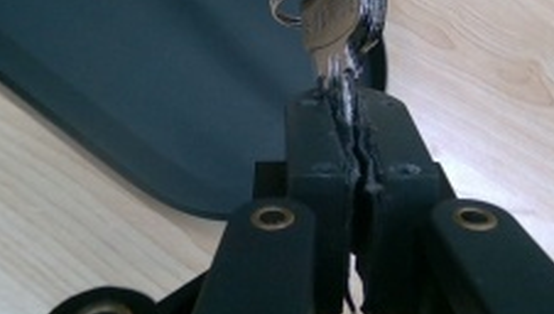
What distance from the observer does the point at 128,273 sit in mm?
281

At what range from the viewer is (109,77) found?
285 mm

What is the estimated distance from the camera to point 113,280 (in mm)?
281

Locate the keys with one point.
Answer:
(339, 11)

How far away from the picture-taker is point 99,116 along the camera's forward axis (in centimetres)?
28.3

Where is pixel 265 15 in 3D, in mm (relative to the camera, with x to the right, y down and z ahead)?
(-6, -78, 291)

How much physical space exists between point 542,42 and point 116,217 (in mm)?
259

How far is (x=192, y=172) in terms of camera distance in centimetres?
28.3

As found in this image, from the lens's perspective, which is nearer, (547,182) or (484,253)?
(484,253)

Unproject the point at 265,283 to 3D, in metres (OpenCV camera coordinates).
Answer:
(-0.001, 0.015, 0.064)

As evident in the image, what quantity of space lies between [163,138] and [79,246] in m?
0.068

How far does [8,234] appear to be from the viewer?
0.280 metres

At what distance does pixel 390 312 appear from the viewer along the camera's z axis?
86 millimetres

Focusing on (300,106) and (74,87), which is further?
(74,87)

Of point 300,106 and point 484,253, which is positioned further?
point 300,106

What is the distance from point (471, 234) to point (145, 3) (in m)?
0.255

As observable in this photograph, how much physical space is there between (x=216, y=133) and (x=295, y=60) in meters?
0.058

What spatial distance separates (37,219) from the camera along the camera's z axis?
0.921ft
